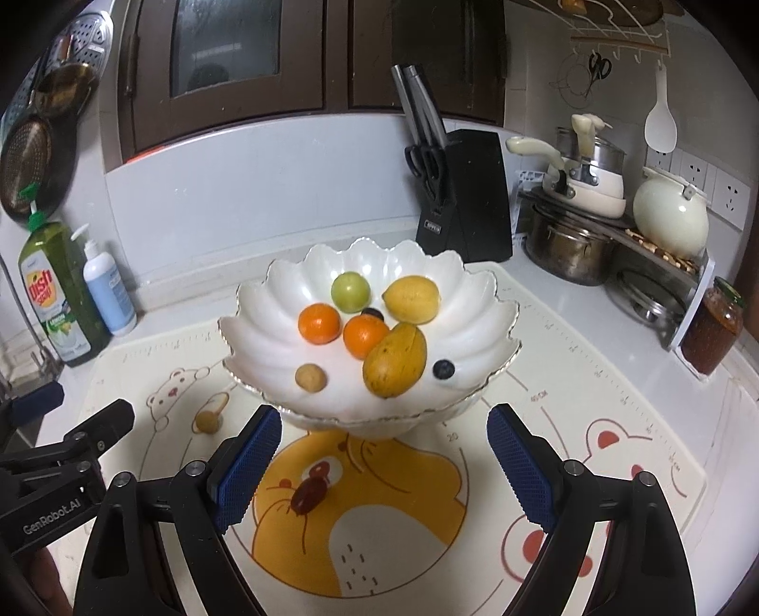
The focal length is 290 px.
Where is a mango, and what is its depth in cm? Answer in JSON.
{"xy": [395, 360], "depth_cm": 23.9}
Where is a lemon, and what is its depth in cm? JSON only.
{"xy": [411, 299], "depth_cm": 31.0}
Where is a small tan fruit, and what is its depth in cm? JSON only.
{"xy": [311, 377], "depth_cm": 25.0}
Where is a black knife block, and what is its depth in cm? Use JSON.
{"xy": [458, 199], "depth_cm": 38.5}
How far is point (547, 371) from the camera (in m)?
0.290
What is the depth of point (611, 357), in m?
0.303
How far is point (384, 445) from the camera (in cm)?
22.8
